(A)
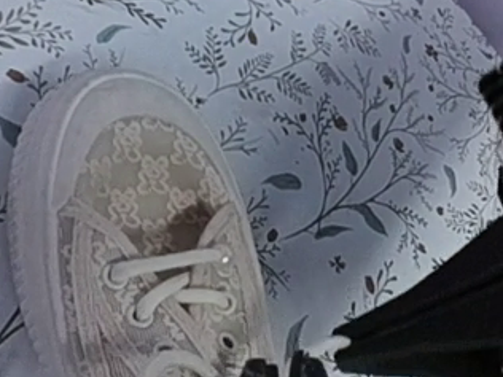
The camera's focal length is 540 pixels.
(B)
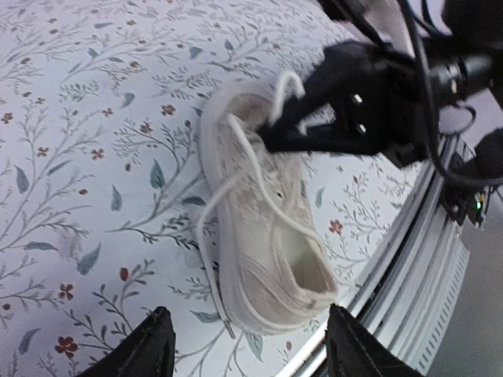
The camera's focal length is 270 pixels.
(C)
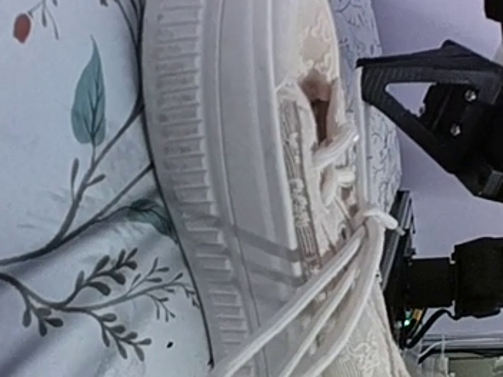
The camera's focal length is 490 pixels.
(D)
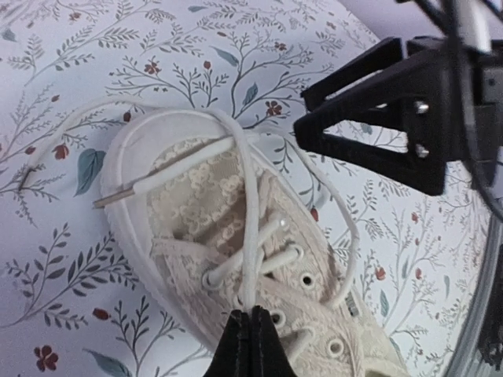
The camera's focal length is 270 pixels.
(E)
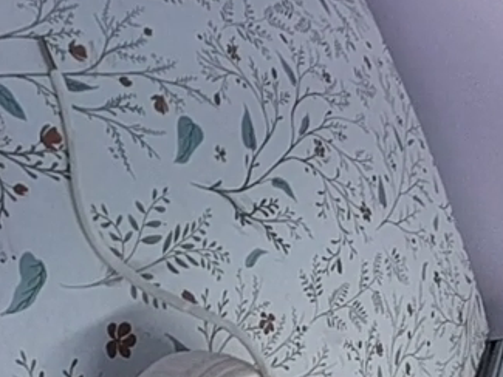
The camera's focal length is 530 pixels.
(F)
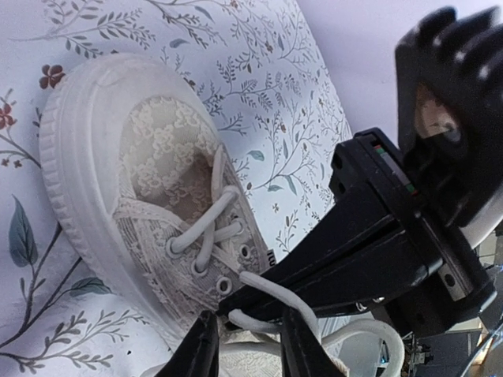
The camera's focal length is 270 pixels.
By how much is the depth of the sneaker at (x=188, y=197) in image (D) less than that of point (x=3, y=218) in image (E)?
7.2 centimetres.

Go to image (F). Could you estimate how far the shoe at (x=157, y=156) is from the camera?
About 12.0 centimetres.

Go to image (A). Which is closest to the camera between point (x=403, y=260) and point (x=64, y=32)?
Point (x=64, y=32).

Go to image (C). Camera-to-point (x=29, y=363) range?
About 10.4 centimetres.

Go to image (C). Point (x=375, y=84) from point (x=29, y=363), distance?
About 20.8 centimetres.

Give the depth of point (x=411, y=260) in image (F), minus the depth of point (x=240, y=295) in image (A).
-11.9 centimetres.

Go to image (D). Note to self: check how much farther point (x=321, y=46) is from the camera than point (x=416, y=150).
About 17.8 centimetres.

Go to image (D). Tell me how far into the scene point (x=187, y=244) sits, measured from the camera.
About 10.7 centimetres.

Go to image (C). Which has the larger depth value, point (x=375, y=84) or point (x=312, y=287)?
Point (x=375, y=84).

